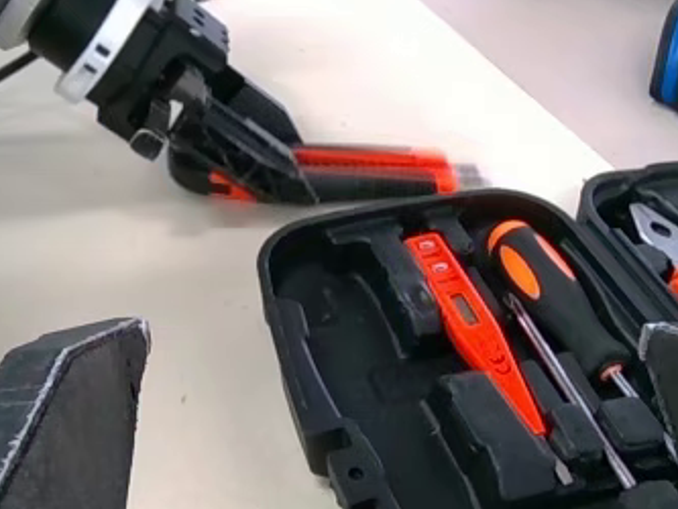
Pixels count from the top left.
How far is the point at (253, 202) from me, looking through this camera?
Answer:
The estimated depth of the point at (253, 202) from the camera is 37 cm.
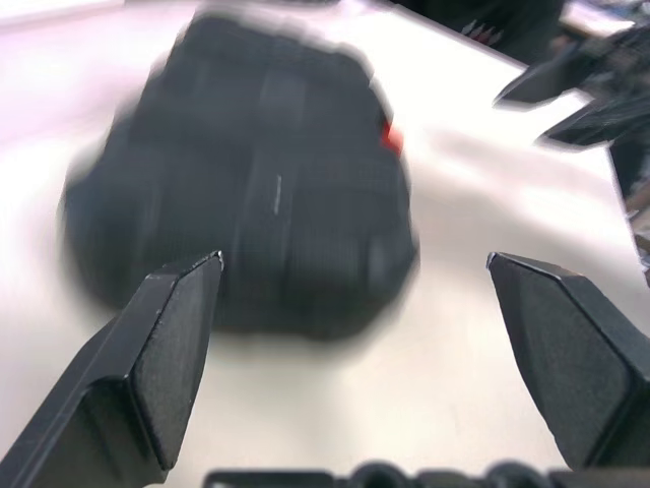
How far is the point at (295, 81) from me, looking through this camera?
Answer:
The estimated depth of the point at (295, 81) from the camera is 23 cm.
